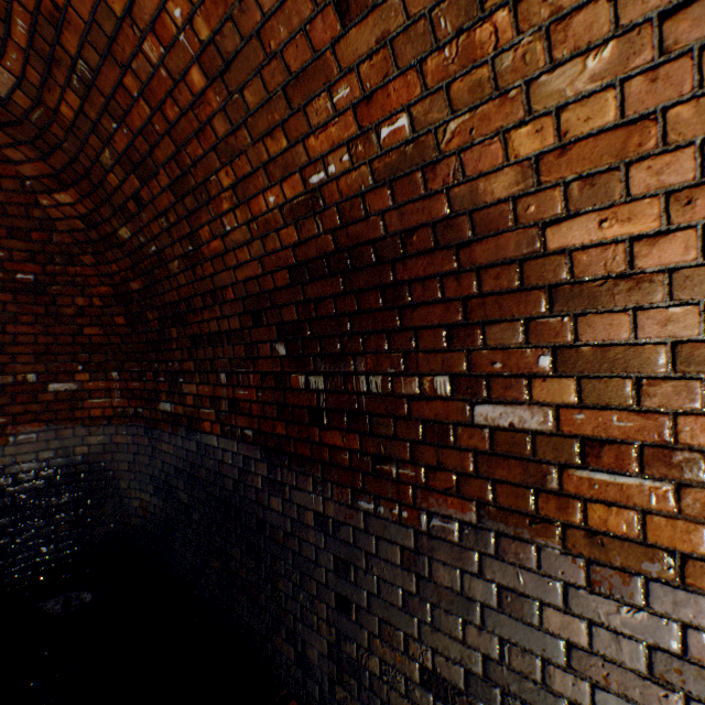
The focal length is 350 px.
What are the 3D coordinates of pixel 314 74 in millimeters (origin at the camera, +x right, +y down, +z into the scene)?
(-137, -1000, 1268)

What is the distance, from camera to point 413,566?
148 centimetres

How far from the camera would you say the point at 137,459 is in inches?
142

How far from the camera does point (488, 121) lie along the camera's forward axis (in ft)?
3.41

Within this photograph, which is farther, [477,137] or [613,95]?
[477,137]

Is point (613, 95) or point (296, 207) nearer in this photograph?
point (613, 95)

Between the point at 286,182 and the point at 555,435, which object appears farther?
the point at 286,182

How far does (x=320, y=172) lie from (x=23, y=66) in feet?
6.25

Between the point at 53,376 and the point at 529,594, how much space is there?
13.7ft

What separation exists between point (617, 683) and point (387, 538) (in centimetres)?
83

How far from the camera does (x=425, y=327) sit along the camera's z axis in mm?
1367

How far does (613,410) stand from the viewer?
1.00 metres

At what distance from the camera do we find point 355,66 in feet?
3.87

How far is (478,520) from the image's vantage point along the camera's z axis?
1287mm

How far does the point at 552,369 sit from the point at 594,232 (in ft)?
1.32

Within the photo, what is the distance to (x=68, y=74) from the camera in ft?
6.07

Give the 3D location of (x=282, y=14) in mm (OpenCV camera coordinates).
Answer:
(-239, -1155, 1206)

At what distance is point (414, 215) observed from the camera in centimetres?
129

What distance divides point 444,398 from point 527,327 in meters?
0.40

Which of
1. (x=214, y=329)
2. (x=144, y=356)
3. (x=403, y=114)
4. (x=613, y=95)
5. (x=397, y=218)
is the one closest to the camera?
(x=613, y=95)

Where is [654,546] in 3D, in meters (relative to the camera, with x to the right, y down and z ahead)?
(0.82, 0.53, 0.96)

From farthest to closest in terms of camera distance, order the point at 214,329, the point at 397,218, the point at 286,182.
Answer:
the point at 214,329 → the point at 286,182 → the point at 397,218

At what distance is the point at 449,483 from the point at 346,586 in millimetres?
863
